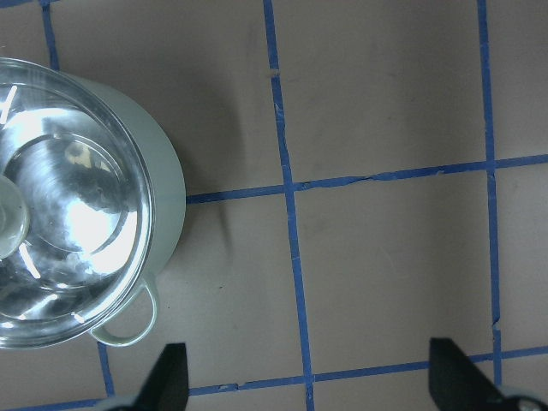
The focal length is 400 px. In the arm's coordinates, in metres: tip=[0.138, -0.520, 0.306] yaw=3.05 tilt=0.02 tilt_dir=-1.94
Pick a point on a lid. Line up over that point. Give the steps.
Lid: at (77, 200)
Where the gripper would land: (285, 236)
Gap right in the image: about -0.218 m
Gap up in the image: about 0.050 m
Image right, in the arm's axes = (cos(yaw), sin(yaw)) = (cos(3.05), sin(3.05)) = (-0.996, 0.091)
Image up, in the arm's axes = (-sin(yaw), cos(yaw)) = (-0.091, -0.996)
Move = gap right * image right + gap up * image up = -0.218 * (-0.996, 0.091) + 0.050 * (-0.091, -0.996) = (0.213, -0.070) m
Target = tip + move = (0.138, -0.520) + (0.213, -0.070) = (0.351, -0.590) m
Length of the move = sqrt(0.213^2 + (-0.070)^2) = 0.224 m
Already lined up (within 0.02 m)? 0.224 >= 0.02, so no
